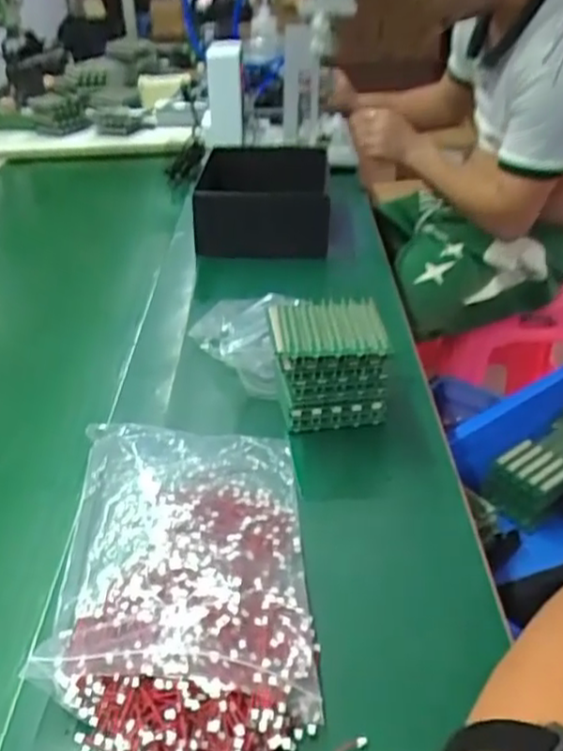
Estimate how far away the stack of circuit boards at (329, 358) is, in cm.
60.2
